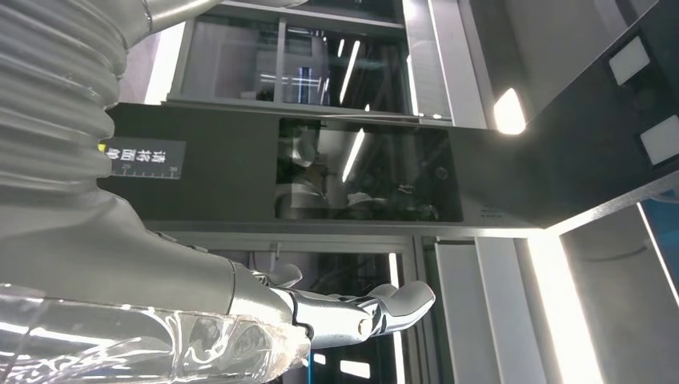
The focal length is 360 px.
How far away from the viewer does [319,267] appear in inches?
128.00

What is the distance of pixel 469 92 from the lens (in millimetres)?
3396

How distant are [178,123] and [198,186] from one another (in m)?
0.091

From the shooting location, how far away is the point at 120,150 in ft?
1.361

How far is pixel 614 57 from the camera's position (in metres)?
0.362

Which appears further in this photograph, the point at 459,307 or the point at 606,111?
the point at 459,307

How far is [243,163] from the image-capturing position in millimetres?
433

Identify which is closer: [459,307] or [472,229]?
[472,229]

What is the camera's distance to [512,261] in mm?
2841

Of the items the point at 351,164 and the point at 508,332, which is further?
the point at 508,332

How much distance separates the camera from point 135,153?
0.416 m

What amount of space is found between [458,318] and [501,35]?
8.591 feet

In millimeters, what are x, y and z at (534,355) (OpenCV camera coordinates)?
(1380, 1179, 2521)

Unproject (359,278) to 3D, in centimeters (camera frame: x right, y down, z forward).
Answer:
(16.7, 80.4, 325.6)

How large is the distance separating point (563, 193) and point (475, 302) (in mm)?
2717

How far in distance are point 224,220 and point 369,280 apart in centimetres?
298.9

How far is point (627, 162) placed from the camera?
1.142 feet

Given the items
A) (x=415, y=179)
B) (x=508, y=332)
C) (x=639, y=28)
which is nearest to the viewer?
(x=639, y=28)

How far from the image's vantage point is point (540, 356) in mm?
2527

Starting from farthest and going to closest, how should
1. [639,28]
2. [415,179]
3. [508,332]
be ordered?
1. [508,332]
2. [415,179]
3. [639,28]

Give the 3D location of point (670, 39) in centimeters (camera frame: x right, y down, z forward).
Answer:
(28.9, -13.3, 30.9)

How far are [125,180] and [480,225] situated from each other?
0.429 metres

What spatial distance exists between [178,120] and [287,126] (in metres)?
0.135
